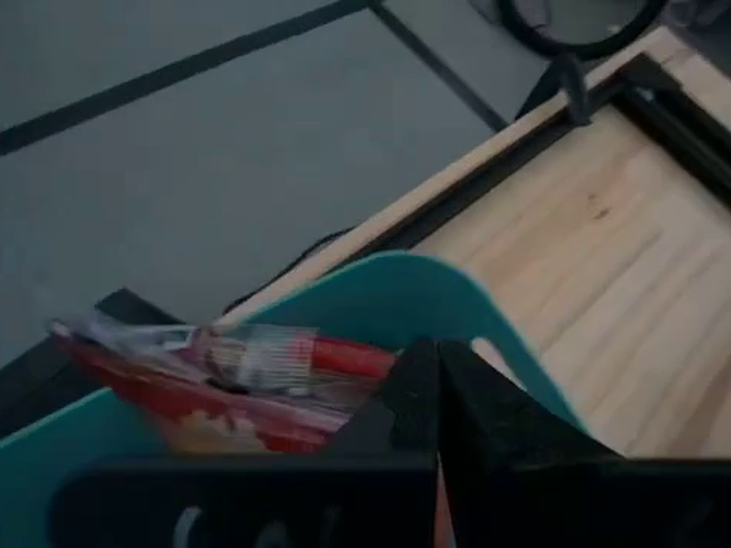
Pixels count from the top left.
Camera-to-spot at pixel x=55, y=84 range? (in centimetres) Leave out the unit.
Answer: 134.2
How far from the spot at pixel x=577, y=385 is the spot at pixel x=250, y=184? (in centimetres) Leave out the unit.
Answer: 111.0
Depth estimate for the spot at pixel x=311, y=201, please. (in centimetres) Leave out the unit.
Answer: 133.5
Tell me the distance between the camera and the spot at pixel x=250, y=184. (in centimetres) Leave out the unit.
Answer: 132.4
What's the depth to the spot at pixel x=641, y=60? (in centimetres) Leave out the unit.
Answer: 52.4
